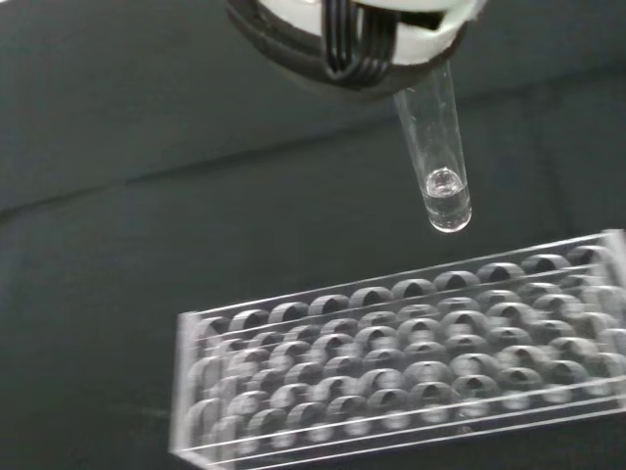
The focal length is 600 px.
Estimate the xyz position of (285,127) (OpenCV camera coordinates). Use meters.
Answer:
(-0.027, -0.095, 0.524)

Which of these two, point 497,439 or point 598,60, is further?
point 598,60

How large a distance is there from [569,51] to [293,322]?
0.317 metres

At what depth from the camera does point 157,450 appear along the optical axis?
0.398m

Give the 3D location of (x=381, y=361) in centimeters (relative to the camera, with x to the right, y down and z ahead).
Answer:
(4.3, 8.2, 39.0)

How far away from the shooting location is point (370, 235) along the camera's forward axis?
17.59 inches

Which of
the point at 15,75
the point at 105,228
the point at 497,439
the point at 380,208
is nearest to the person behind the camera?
the point at 497,439

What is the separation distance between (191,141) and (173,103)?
0.189 feet

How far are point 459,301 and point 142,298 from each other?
0.239 metres

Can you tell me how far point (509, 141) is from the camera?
1.515 feet

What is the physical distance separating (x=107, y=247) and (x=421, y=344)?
10.73 inches

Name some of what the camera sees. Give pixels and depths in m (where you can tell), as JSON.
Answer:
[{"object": "rack", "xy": [412, 361], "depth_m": 0.386}, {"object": "test tube", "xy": [435, 162]}]

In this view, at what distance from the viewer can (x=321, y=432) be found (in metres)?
0.377

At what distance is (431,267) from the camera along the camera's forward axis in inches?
16.47

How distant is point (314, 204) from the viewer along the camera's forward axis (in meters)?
0.474

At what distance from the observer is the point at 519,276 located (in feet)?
1.307

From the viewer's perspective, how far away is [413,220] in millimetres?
444
